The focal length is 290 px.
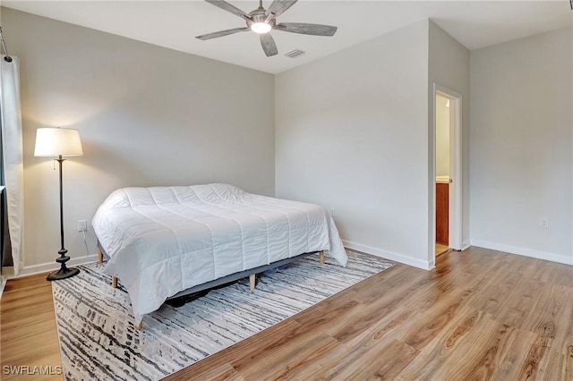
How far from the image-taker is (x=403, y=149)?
11.0 ft

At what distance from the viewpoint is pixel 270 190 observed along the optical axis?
5164 mm

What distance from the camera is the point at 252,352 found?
181 cm

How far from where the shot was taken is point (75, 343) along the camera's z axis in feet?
6.15

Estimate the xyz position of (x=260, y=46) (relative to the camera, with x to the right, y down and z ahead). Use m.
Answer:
(-0.35, -1.91, 3.87)

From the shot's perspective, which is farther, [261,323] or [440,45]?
[440,45]

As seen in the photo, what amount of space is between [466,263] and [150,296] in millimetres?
3300

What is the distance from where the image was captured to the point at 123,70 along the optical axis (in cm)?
353

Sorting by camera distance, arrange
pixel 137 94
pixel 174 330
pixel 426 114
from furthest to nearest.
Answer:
1. pixel 137 94
2. pixel 426 114
3. pixel 174 330

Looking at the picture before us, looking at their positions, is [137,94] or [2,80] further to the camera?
[137,94]

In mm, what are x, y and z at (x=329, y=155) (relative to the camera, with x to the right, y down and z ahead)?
(615, -512, 4223)

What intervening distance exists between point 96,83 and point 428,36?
370 cm

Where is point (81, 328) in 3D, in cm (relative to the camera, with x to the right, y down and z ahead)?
(-144, 97, 205)

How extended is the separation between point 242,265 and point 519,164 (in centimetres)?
360

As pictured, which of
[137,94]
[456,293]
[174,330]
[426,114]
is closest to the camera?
[174,330]

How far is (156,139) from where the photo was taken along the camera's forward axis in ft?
12.6

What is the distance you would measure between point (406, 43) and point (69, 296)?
4.17 metres

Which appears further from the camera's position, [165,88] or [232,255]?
[165,88]

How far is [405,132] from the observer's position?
3316mm

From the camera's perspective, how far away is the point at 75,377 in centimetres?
158

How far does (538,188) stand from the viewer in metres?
3.50

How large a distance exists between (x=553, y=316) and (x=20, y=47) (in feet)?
17.4

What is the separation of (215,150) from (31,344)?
3058 millimetres
